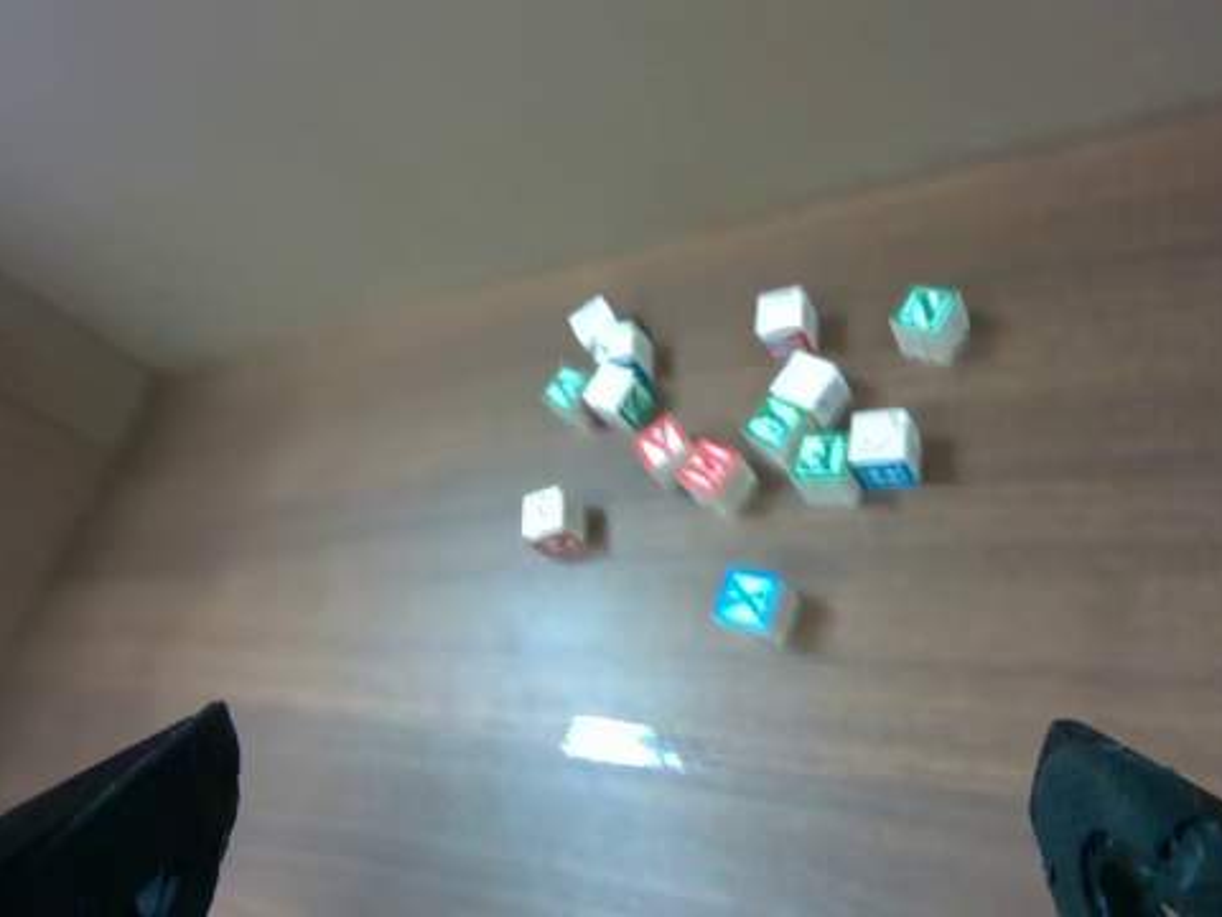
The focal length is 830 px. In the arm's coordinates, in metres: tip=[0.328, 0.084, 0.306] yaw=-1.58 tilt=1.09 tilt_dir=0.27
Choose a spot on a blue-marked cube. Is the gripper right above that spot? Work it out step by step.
Blue-marked cube: at (754, 610)
Spot straight below the gripper: below the image
Error right in the image ≈ -0.084 m
Error up in the image ≈ 0.145 m
Image right, in the arm's axes = (cos(yaw), sin(yaw)) = (cos(-1.58), sin(-1.58)) = (-0.009, -1.000)
Image up, in the arm's axes = (-sin(yaw), cos(yaw)) = (1.000, -0.009)
Move = error right × image right + error up × image up = -0.084 × (-0.009, -1.000) + 0.145 × (1.000, -0.009) = (0.146, 0.083) m
New position = tip + move = (0.328, 0.084) + (0.146, 0.083) = (0.474, 0.167) m
Distance to move = √(0.146² + 0.083²) = 0.168 m
Lined up (within 0.02 m)? 0.168 ≥ 0.02, so no
